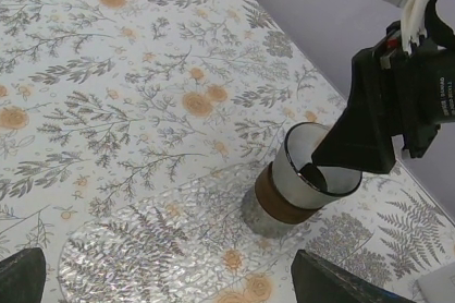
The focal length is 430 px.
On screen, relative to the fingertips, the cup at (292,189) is higher.
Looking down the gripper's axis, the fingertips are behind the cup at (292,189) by 0.18 m.
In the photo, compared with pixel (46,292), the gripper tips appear higher.
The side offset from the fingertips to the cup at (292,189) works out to 0.11 m to the right.
